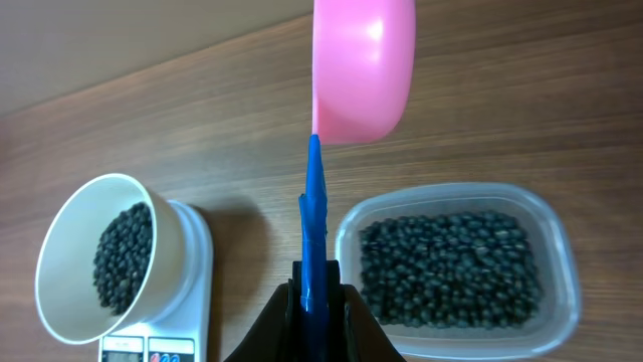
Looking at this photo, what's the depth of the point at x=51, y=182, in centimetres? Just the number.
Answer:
55.8
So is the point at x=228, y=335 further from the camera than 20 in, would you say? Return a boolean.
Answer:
false
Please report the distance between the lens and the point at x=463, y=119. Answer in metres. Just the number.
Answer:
0.330
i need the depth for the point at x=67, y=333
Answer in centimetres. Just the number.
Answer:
31.6
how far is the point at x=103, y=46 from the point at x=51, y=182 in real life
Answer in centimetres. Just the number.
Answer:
25.2
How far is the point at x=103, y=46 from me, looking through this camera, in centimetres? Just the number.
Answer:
50.8
